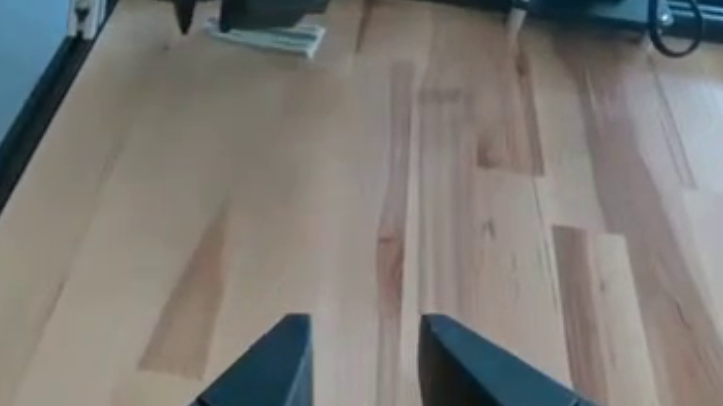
- camera-to-spot at pixel (272,201) distance (millimeters): 395
- the spot at pixel (340,286) vs the spot at pixel (334,30) nearer camera: spot at pixel (340,286)
- the spot at pixel (369,137) depth (from camera) (millimeters): 443
- depth at the spot at pixel (272,317) (millimeters): 344
- camera depth of the spot at pixel (620,102) (millimeters): 501
- the spot at pixel (535,208) camera depth (millimeters): 420
